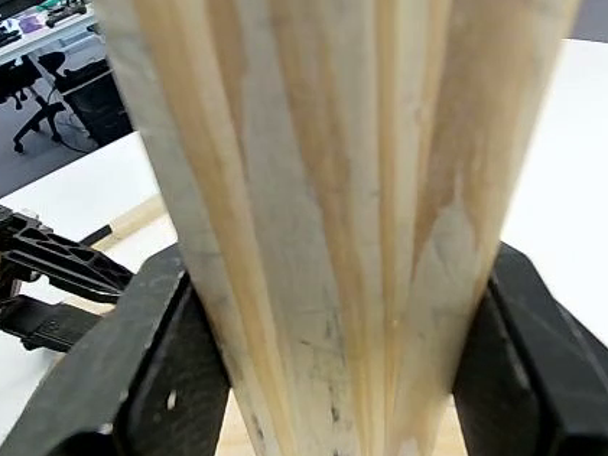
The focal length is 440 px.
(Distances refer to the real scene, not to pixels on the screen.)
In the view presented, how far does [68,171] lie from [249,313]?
0.637 m

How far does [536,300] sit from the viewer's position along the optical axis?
6.1 centimetres

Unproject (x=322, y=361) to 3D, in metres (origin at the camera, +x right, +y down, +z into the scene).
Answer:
(0.003, 0.022, 0.072)

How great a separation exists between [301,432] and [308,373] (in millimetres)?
19

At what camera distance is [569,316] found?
0.059m

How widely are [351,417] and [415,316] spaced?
0.093 feet

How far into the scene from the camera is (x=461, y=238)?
5.7cm

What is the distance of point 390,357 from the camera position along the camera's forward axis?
7.0cm

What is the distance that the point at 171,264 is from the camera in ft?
0.244

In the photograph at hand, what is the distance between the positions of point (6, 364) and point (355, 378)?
1.193ft

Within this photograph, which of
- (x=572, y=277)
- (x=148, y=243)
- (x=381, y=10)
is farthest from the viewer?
(x=148, y=243)

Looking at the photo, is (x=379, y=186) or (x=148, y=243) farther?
(x=148, y=243)

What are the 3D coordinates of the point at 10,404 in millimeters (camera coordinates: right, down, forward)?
(-193, 117, 314)

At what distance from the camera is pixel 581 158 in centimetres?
28.4

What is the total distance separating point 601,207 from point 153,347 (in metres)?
0.274

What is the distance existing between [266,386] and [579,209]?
9.81 inches

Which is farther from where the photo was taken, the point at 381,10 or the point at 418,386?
the point at 418,386

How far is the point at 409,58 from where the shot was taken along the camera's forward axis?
0.149 feet

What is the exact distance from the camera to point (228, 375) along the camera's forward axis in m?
0.081

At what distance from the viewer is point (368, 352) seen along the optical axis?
0.070 metres

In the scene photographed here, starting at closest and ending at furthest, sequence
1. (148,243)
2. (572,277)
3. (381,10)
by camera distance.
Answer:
(381,10) < (572,277) < (148,243)

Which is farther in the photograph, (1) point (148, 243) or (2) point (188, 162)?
(1) point (148, 243)

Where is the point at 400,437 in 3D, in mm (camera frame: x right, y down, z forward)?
(19, 41, 86)
